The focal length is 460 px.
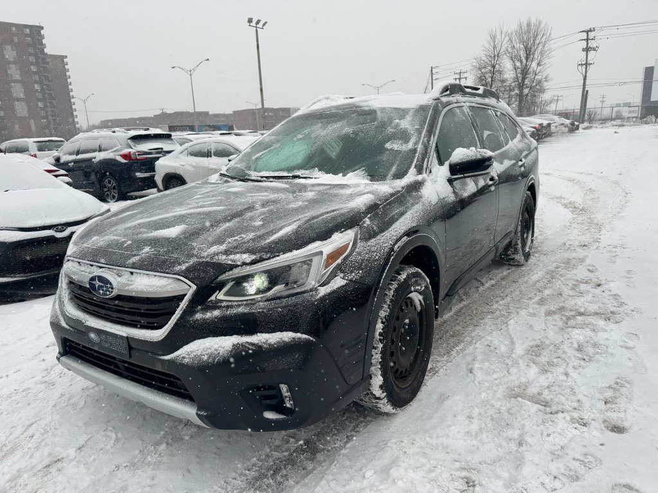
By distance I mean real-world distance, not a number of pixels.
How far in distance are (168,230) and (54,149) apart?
21.1 m

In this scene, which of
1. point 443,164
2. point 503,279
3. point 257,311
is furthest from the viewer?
point 503,279

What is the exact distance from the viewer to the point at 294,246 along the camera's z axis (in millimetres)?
2104

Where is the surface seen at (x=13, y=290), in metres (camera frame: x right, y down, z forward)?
(-3.14, 0.44, 4.53)

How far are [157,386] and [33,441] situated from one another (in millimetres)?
1014

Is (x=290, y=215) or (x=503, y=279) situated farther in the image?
(x=503, y=279)

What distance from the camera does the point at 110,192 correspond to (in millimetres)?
11383

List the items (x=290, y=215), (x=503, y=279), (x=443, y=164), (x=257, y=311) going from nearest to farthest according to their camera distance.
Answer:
(x=257, y=311) < (x=290, y=215) < (x=443, y=164) < (x=503, y=279)

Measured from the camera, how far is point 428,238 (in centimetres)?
276

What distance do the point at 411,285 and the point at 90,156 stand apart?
37.5 feet

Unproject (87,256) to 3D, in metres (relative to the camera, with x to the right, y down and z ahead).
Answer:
(-1.24, 0.05, 2.34)

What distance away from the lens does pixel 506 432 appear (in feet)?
7.94

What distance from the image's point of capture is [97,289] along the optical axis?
2.23 metres

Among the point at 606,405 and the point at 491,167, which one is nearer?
the point at 606,405

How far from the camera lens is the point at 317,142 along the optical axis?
3.51 m

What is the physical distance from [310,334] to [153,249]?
0.87 m

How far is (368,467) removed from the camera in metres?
2.23

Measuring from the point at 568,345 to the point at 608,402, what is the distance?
0.72 m

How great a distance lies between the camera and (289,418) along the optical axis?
6.70 ft

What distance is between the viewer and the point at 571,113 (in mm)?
57562

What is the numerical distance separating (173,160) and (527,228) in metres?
8.09

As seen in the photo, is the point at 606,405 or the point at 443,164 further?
the point at 443,164

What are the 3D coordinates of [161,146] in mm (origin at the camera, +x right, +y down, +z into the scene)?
(-4387, -2636, 11930)
